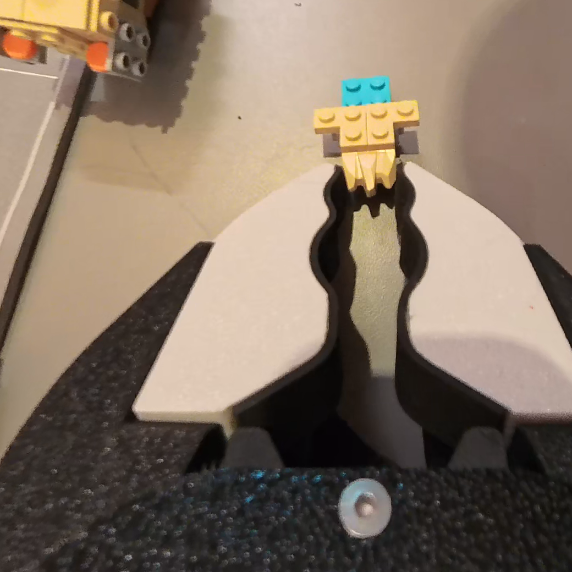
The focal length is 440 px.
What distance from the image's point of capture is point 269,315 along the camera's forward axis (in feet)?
0.27

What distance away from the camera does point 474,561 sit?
0.158ft

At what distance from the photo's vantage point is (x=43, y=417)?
0.07 meters

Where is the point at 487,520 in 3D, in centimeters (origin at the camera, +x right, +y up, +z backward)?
(2.2, -2.5, -5.0)

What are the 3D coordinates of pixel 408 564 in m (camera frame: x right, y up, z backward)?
(0.013, -0.027, -0.049)

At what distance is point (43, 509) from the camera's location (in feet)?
0.21

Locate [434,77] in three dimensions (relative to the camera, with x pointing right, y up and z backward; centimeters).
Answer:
(5.2, 7.4, -13.9)

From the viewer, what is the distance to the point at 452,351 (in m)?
0.07

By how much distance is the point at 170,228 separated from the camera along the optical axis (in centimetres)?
15.3

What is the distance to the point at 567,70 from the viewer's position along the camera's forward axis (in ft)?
0.43

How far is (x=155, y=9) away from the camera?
0.16 meters

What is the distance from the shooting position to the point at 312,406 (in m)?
0.08
